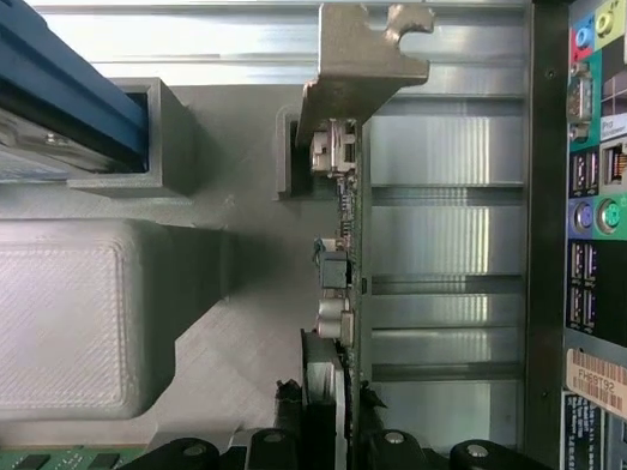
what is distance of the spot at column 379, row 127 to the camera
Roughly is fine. 21 centimeters
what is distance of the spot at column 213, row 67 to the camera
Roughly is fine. 21 centimeters
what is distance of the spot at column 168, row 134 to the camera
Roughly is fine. 17 centimeters
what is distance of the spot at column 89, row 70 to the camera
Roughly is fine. 12 centimeters
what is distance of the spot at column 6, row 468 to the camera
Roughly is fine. 18 centimeters
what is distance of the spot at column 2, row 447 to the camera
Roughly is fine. 20 centimeters
